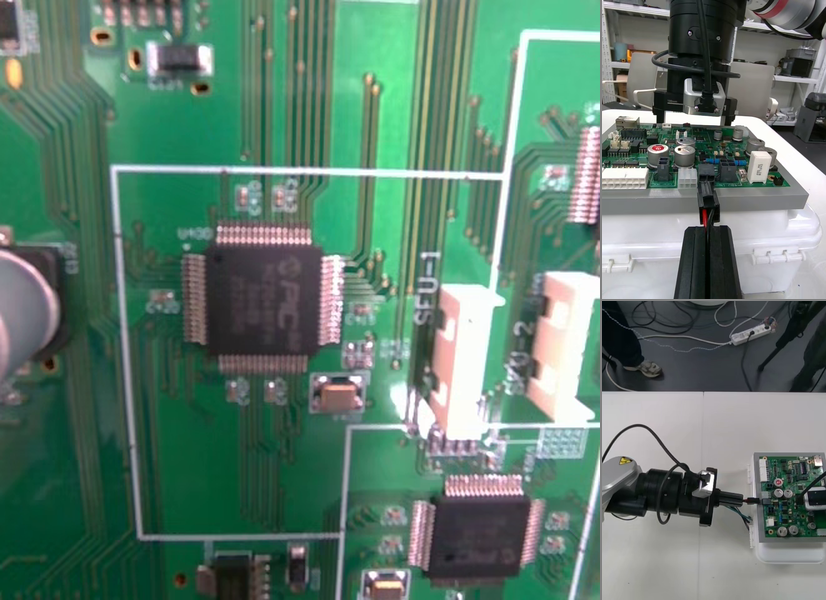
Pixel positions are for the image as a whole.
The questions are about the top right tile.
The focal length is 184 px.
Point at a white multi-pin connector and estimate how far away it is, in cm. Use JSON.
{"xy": [625, 178], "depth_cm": 12.5}
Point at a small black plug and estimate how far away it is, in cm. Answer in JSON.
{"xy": [708, 199], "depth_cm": 11.6}
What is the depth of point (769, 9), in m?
0.301
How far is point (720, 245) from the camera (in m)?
0.089
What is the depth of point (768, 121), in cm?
277.7
